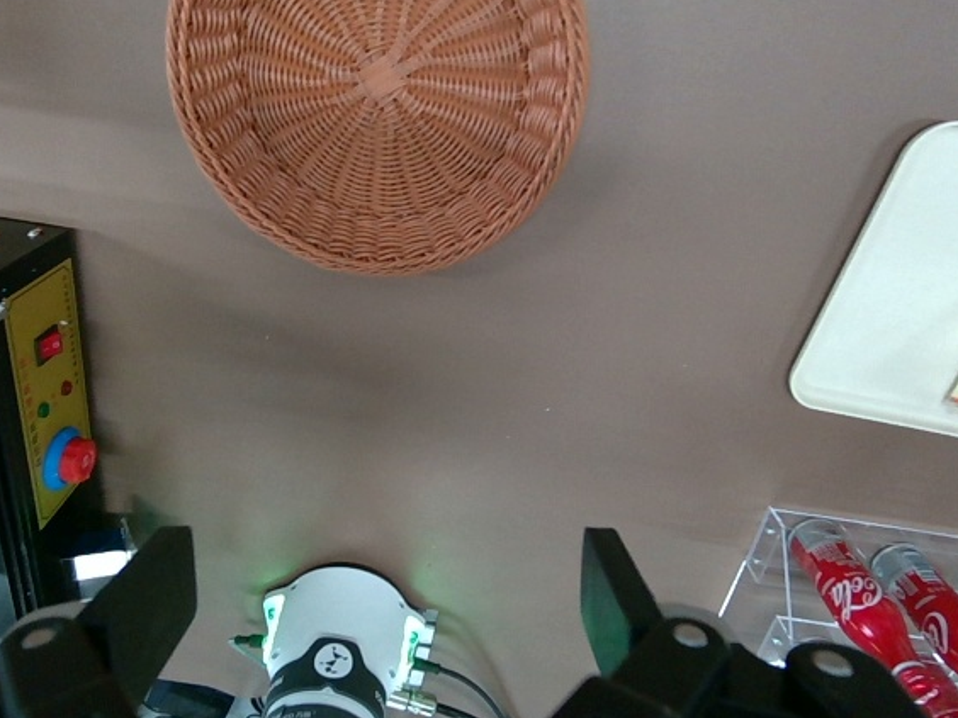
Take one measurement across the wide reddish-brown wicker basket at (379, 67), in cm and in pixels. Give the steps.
Physical span ≈ 29.3 cm
Edge pixels: (172, 92), (585, 92)
Span in the image = 585 - 172 = 413 px
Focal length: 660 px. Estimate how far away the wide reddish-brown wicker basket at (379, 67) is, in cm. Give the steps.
Depth = focal length * physical span / span in the image = 660 * 29.3 / 413 = 46.8 cm
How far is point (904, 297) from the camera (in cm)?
56.6
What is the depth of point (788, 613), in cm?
70.1
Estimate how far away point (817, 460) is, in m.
0.65
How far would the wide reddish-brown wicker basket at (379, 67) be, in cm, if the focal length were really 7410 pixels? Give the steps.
Depth = focal length * physical span / span in the image = 7410 * 29.3 / 413 = 525.7 cm
